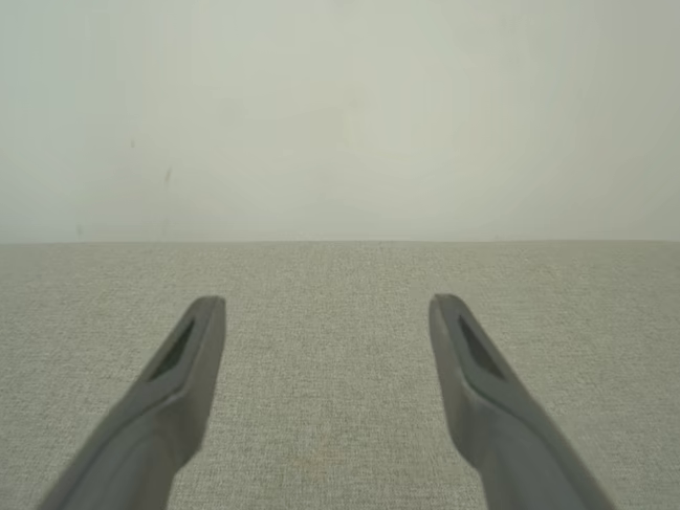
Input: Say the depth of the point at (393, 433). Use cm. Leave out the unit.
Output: 24.2
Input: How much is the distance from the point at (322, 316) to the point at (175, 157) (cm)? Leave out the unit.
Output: 33.3
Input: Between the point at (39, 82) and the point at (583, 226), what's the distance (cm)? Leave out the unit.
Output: 61.6
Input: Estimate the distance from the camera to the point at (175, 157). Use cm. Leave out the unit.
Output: 56.9
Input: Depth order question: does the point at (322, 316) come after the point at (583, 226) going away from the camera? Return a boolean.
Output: False
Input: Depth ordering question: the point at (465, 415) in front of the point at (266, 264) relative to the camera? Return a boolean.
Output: True
